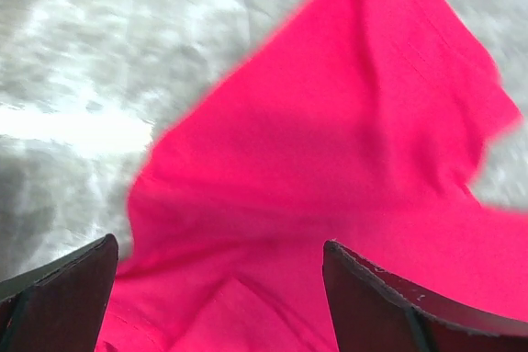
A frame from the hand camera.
(1) Ignoring left-right and up-down, how far ahead of the fingers along the gripper's pointing direction is the red cloth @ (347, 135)?
Solution: approximately 8.9cm
(2) State the lateral offset of the red cloth with respect to the gripper tips.
Solution: 7.4cm to the right
